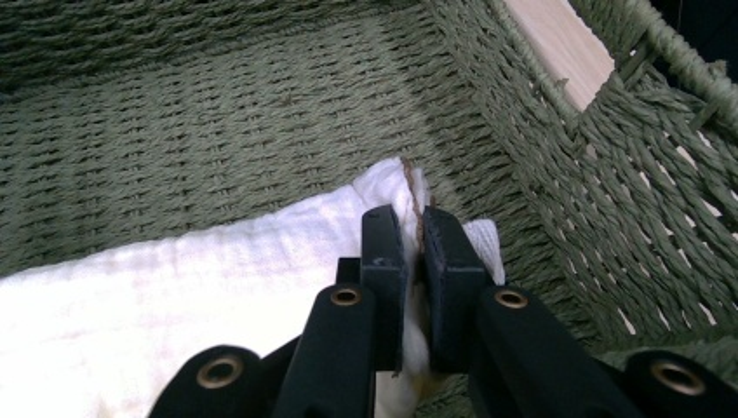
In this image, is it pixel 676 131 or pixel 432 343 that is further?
pixel 676 131

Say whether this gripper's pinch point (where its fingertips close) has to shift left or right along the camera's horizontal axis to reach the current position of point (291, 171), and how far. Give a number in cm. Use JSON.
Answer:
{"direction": "left", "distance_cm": 5.4}

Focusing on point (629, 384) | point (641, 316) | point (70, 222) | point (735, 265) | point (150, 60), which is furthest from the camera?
point (150, 60)

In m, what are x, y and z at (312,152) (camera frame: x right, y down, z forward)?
(-0.034, -0.034, 0.230)

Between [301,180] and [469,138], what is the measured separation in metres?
0.105

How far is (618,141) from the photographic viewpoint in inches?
5.45

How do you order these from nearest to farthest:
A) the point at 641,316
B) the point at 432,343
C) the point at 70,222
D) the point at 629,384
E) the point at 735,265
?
the point at 629,384, the point at 432,343, the point at 735,265, the point at 641,316, the point at 70,222

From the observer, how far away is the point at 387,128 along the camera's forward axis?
237 millimetres

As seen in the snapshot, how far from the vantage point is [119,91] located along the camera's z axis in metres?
0.252

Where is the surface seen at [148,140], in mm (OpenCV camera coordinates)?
(-137, -43, 235)

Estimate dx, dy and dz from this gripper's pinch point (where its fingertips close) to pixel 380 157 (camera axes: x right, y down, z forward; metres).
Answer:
(-0.002, -0.037, 0.115)

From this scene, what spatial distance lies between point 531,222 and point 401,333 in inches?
6.16

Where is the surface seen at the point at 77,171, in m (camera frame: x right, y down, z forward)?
(-0.175, -0.022, 0.226)

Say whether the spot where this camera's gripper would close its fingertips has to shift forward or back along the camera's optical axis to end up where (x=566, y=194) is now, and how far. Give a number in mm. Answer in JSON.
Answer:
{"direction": "forward", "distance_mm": 64}

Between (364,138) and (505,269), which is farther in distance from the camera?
(364,138)

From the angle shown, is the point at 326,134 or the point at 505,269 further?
the point at 326,134

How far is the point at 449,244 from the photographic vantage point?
82mm

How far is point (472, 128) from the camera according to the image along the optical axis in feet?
0.772

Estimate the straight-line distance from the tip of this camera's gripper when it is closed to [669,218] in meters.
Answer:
0.094

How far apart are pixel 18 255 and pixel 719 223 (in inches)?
12.20

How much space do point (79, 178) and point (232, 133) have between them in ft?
0.306

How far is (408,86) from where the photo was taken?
251 mm

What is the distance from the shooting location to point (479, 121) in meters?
0.237

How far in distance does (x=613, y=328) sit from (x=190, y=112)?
26.4 centimetres

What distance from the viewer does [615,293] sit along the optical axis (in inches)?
6.37

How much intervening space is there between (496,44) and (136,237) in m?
0.221

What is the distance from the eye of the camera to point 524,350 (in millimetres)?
55
